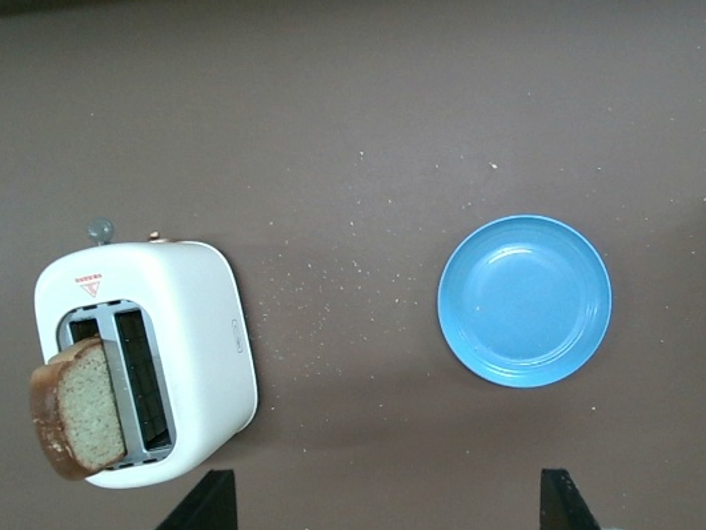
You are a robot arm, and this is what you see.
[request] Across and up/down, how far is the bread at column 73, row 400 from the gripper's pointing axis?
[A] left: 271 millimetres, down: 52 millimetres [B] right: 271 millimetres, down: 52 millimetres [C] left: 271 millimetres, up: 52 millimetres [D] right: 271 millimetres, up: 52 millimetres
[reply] A
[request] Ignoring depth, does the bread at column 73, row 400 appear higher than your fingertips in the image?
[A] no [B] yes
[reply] B
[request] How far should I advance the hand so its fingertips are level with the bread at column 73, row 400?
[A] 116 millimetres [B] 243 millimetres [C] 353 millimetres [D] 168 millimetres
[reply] B
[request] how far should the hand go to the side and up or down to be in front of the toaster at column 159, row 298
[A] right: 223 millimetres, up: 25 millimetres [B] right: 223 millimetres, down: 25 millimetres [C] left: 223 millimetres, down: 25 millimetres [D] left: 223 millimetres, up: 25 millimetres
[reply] D
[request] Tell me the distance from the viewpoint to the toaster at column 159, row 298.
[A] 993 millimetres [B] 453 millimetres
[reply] B
